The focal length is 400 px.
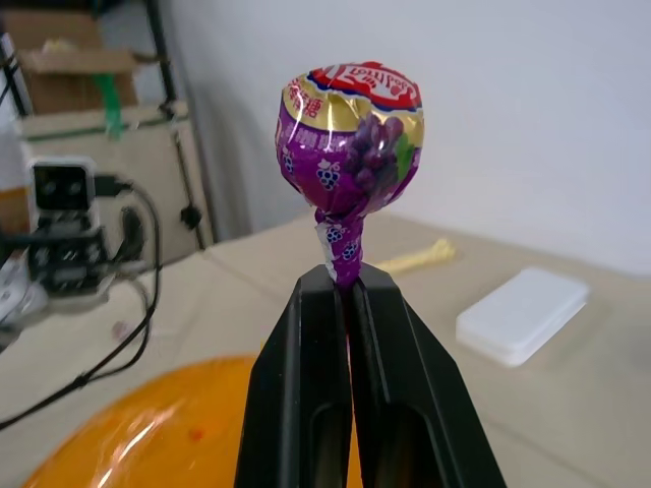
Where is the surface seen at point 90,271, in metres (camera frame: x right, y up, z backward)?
(-0.179, -0.022, -0.310)

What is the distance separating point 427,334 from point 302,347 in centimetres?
2.2

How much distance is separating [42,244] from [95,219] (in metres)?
0.04

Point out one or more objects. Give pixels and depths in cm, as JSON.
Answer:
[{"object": "purple lollipop", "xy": [351, 137], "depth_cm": 6.9}]

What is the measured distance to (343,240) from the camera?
0.257 feet

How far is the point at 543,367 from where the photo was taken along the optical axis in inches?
14.77

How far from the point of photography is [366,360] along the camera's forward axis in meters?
0.07

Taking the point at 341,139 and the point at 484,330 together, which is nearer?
the point at 341,139

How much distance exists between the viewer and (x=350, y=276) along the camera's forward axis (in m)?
0.08

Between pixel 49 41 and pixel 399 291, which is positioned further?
pixel 49 41

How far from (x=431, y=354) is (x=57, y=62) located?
107.4cm

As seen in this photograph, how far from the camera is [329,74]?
77mm

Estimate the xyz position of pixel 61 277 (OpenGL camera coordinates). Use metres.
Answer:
(-0.197, -0.026, -0.302)

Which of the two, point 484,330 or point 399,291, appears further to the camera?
point 484,330

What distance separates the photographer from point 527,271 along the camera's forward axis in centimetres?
50.3

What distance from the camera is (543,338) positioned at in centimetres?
40.4

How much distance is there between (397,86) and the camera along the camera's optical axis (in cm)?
7.6

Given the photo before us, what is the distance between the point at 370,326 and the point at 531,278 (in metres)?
0.49
